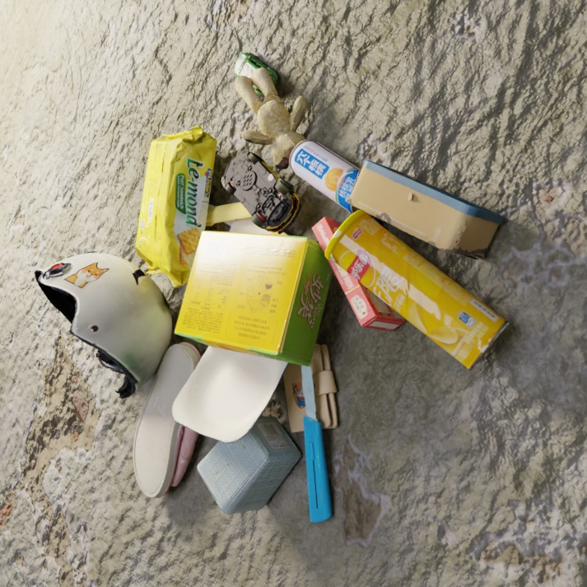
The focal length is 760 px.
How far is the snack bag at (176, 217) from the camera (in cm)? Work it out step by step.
Edge pixels: (197, 126), (173, 287)
Real size across the line of sight ≈ 25.9 cm
Apparent size = √((197 - 173)² + (287 - 126)²) = 163 px
Distance from the camera = focal length · real size / apparent size = 760 · 25.9 / 163 = 120.8 cm
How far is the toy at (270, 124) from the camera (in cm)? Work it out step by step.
Edge pixels: (258, 68), (283, 168)
Real size across the line of sight ≈ 14.8 cm
Apparent size = √((283 - 258)² + (168 - 68)²) = 103 px
Distance from the camera = focal length · real size / apparent size = 760 · 14.8 / 103 = 109.2 cm
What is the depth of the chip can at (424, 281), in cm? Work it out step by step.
Edge pixels: (338, 228), (489, 346)
Real size across the line of sight ≈ 21.8 cm
Apparent size = √((489 - 338)² + (346 - 228)²) = 192 px
Distance from the camera = focal length · real size / apparent size = 760 · 21.8 / 192 = 86.3 cm
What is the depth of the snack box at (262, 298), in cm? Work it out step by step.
Edge pixels: (189, 277), (325, 306)
Real size across the line of sight ≈ 18.9 cm
Apparent size = √((325 - 189)² + (306 - 277)²) = 139 px
Distance from the camera = focal length · real size / apparent size = 760 · 18.9 / 139 = 103.3 cm
